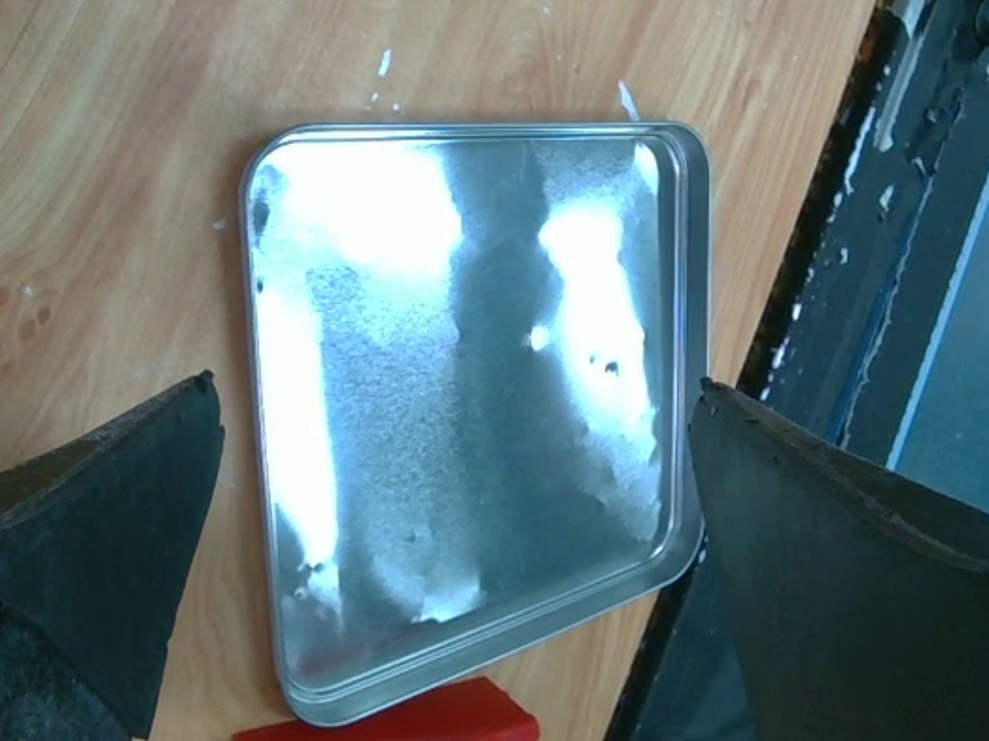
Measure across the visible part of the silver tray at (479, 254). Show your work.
Actual size ≈ 18.9 cm
Opposite edges: (472, 125), (494, 658)
Apparent size = √((494 − 472)² + (658 − 125)²) = 533 px
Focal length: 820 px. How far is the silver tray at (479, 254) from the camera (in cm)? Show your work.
Depth = focal length × actual size ÷ apparent size = 820 × 18.9 ÷ 533 = 29.1 cm
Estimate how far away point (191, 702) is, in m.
0.241
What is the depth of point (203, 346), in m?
0.229
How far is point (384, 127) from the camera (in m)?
0.243
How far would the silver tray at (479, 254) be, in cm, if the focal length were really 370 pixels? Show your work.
Depth = focal length × actual size ÷ apparent size = 370 × 18.9 ÷ 533 = 13.1 cm
